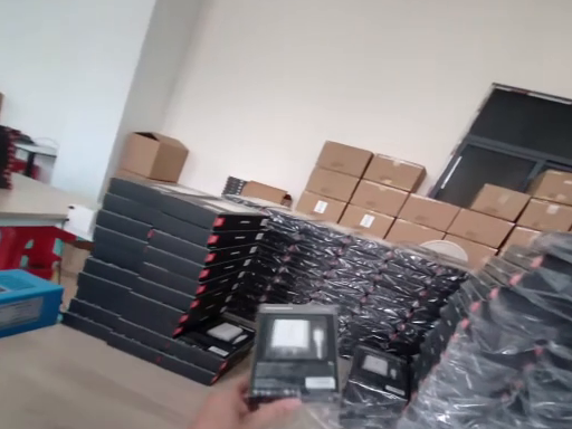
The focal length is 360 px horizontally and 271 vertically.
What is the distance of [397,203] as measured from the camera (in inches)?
90.84

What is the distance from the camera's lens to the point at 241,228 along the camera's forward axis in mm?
578

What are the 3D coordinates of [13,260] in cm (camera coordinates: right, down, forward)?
(-136.7, 32.7, 200.2)

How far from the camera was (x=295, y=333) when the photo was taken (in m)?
0.42

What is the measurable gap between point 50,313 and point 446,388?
0.65m

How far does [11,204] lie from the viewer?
4.634 ft

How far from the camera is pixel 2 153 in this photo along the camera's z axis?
1.47 m

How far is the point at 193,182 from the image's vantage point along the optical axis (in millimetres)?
3475

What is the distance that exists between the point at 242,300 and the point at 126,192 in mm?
416

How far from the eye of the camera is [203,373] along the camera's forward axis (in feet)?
1.71

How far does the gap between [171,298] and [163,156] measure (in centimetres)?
292.7

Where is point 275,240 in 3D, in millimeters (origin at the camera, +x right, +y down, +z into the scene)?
(-21, 75, 782)

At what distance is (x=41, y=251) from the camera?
2.43 m

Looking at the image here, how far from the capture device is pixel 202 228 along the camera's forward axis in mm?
509

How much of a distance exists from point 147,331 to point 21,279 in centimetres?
24.2

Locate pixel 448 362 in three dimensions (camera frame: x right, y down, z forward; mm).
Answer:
(209, 249, 398)
